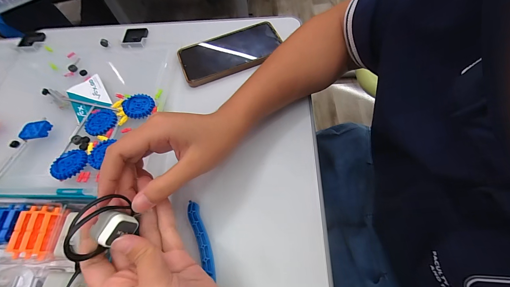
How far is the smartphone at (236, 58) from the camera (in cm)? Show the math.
Edges: (182, 70), (280, 37)
Real size across the line of sight ≈ 16.1 cm
Size in pixels = √((280 - 182)² + (70 - 37)²) = 103 px
Focal length ≈ 230 px
Depth = focal length × real size / size in pixels = 230 × 16.1 / 103 = 36.0 cm
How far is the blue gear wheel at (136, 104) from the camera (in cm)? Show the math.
Edges: (121, 106), (155, 106)
Real size across the line of sight ≈ 4.5 cm
Size in pixels = 155 - 121 = 34 px
Depth = focal length × real size / size in pixels = 230 × 4.5 / 34 = 30.4 cm
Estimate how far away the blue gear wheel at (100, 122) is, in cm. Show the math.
Edges: (85, 123), (117, 123)
Real size across the line of sight ≈ 4.2 cm
Size in pixels = 117 - 85 = 32 px
Depth = focal length × real size / size in pixels = 230 × 4.2 / 32 = 30.2 cm
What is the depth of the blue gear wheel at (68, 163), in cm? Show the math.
Edges: (52, 176), (85, 152)
Real size across the line of sight ≈ 4.8 cm
Size in pixels = √((85 - 52)² + (176 - 152)²) = 41 px
Depth = focal length × real size / size in pixels = 230 × 4.8 / 41 = 26.9 cm
